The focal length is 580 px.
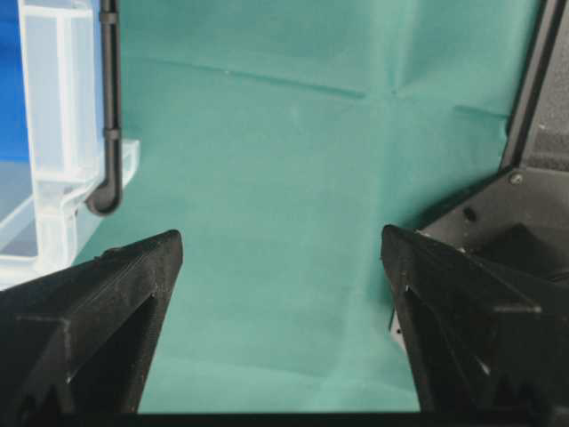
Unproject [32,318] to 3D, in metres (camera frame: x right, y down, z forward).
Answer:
(-0.040, 0.016, 0.093)

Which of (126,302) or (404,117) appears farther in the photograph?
(404,117)

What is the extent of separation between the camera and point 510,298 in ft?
0.327

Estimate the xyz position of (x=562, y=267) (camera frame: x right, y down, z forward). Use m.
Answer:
(0.176, 0.029, 0.361)

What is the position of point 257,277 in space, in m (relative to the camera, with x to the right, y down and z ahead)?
(-0.018, 0.044, 0.450)

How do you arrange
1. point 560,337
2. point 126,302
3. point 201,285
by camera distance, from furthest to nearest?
point 201,285
point 126,302
point 560,337

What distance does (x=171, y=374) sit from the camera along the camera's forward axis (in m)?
0.490

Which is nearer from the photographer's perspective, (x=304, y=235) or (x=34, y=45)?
(x=34, y=45)

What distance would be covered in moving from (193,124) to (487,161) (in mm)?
206

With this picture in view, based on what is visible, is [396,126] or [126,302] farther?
[396,126]

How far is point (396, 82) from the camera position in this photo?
0.385 metres

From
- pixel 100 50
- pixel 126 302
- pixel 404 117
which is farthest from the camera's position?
pixel 404 117

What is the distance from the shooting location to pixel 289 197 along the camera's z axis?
16.58 inches

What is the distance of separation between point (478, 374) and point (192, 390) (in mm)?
420

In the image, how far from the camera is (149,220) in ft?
1.419

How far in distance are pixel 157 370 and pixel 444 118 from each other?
30.6cm

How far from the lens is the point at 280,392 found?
0.495 m

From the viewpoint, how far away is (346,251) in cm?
43.8

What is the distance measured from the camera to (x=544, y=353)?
0.081 metres

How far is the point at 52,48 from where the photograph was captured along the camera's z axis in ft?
0.764

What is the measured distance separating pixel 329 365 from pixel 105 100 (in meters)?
0.286

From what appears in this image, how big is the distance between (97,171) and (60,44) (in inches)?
2.25

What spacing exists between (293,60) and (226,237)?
0.140 m
